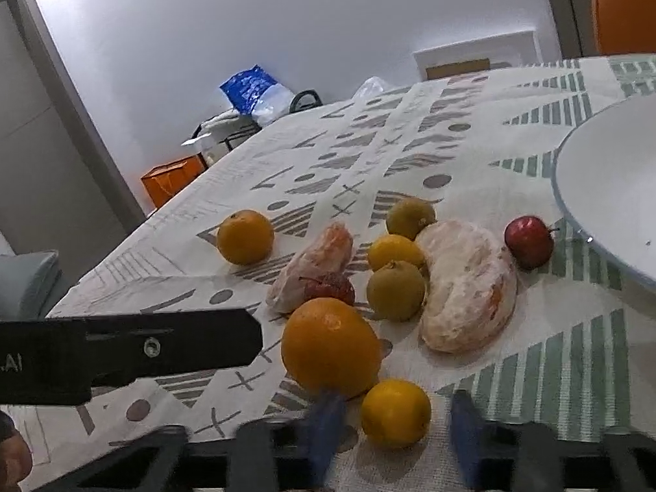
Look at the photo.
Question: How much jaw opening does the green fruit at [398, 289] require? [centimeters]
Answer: 3 centimeters or so.

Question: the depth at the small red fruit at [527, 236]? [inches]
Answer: The camera is 8 inches from the small red fruit at [527, 236].

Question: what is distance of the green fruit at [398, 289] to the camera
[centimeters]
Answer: It's about 22 centimeters away.

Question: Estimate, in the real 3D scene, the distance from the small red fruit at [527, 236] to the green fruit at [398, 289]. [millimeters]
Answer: My estimate is 63 millimeters.

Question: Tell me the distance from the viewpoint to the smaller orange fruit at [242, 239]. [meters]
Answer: The depth is 0.30 meters.

